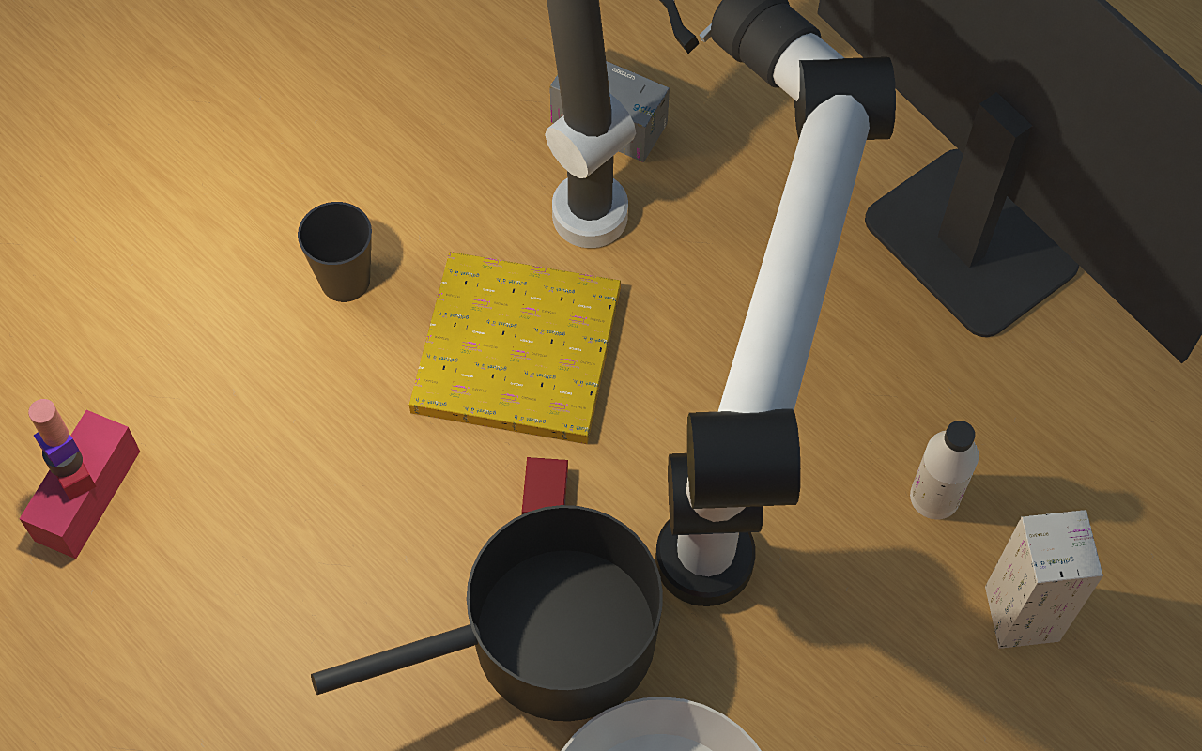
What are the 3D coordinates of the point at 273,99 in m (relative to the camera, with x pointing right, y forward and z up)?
(-0.404, 2.364, 0.340)

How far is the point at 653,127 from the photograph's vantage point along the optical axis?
2.292 m

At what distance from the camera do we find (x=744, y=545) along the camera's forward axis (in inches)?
81.14

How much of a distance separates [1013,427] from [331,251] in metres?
0.811

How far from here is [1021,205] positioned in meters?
2.129

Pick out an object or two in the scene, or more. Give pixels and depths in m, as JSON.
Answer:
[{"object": "block", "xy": [83, 513], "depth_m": 2.058}, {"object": "box", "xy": [516, 347], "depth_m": 2.182}]

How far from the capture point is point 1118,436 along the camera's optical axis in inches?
85.16

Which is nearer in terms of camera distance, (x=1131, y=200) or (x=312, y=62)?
(x=1131, y=200)

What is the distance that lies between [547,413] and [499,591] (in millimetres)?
212

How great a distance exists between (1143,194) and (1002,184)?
20.2cm

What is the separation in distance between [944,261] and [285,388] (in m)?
0.782

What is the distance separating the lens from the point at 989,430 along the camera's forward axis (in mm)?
2165

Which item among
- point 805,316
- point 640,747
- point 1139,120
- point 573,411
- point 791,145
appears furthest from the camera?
point 791,145

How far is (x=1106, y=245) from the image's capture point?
2.035 m

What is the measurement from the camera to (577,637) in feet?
6.708

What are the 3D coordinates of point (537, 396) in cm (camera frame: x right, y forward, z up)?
(-7.1, 215.4, -2.4)

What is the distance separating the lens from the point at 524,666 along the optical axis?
2.029m

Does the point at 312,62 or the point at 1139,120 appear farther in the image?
the point at 312,62
